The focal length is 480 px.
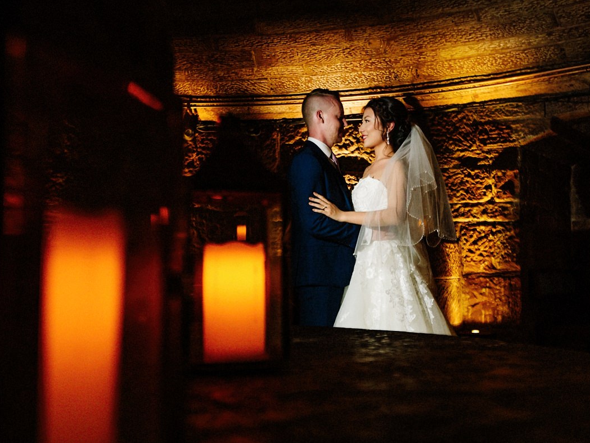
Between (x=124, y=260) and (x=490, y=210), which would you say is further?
(x=490, y=210)

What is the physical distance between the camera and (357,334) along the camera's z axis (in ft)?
2.52

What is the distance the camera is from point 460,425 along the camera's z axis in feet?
0.99

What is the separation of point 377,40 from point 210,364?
2.66 meters

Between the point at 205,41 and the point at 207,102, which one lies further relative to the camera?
the point at 207,102

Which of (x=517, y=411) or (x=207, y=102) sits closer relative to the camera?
(x=517, y=411)

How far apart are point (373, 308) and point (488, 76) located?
157 cm

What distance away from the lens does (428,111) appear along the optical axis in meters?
3.20

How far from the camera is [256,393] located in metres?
0.37

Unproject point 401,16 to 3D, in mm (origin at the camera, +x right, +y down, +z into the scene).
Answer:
(565, -1090, 2583)

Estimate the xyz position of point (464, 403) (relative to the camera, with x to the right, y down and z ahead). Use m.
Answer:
(0.12, 0.13, 0.35)

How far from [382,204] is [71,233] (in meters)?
2.73

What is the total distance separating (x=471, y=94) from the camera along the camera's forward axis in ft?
10.1

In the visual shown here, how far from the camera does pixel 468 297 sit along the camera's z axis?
9.71 feet

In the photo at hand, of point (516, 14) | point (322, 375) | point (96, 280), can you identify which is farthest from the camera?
point (516, 14)

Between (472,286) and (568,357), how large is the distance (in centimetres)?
253

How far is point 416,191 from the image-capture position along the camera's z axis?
9.06ft

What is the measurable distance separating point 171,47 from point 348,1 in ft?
8.26

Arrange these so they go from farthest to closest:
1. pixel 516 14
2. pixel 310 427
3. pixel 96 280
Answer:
pixel 516 14 → pixel 310 427 → pixel 96 280

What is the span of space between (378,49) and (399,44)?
4.8 inches

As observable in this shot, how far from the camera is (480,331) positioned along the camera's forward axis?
2.87 m

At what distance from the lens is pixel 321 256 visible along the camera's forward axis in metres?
2.85

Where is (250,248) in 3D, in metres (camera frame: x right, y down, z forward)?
(-0.04, 0.03, 0.46)
